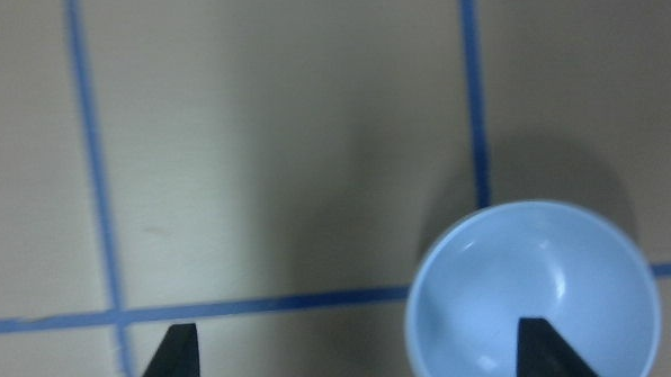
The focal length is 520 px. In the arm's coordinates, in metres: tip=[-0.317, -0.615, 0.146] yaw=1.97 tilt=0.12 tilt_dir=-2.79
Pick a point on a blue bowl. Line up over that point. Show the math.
Blue bowl: at (549, 260)
Spot straight below the gripper: (335, 240)
Offset right in the picture ≈ 0.130 m
Offset up in the picture ≈ -0.015 m
Picture right, in the arm's axes = (cos(yaw), sin(yaw)) = (cos(1.97), sin(1.97)) = (-0.389, 0.921)
Picture up, in the arm's axes = (-sin(yaw), cos(yaw)) = (-0.921, -0.389)
Move = offset right × picture right + offset up × picture up = 0.130 × (-0.389, 0.921) + (-0.015) × (-0.921, -0.389) = (-0.037, 0.126) m
Goal = tip + move = (-0.317, -0.615) + (-0.037, 0.126) = (-0.354, -0.489) m
Length of the move = √((-0.037)² + 0.126²) = 0.131 m
Lined up to begin with (within 0.02 m)? 0.131 ≥ 0.02, so no
